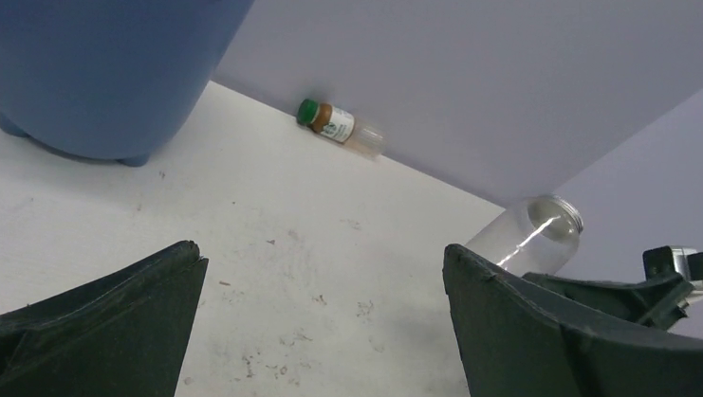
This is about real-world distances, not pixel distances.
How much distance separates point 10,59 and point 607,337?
42.0cm

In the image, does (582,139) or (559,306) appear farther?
(582,139)

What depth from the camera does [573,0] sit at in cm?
64.1

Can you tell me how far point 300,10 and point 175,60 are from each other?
12.11 inches

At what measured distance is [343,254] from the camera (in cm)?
58.4

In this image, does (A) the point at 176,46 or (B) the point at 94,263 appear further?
(B) the point at 94,263

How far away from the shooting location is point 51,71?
1.033 ft

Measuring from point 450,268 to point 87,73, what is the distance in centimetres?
32.9

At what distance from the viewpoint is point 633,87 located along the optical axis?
2.599 ft

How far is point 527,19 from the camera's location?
656 millimetres

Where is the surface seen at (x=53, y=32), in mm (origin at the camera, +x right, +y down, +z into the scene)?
(-217, -121, 289)

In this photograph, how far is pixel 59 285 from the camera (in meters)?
0.347

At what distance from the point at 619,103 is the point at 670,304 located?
0.624 metres

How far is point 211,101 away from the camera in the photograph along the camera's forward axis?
616 millimetres

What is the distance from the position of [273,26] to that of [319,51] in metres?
0.081

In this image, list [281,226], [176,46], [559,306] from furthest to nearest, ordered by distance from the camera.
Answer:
1. [281,226]
2. [176,46]
3. [559,306]

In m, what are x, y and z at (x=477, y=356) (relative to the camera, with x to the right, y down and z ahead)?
(0.034, 0.043, 0.113)

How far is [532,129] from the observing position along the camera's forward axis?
83.9cm

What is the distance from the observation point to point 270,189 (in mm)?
578

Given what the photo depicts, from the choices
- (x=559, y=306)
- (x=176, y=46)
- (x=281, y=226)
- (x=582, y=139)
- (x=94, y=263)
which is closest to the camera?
(x=559, y=306)

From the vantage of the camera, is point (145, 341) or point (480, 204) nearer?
point (145, 341)

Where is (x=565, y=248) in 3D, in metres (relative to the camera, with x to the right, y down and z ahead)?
(0.190, 0.045, 0.369)

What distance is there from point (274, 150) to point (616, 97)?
0.659 meters
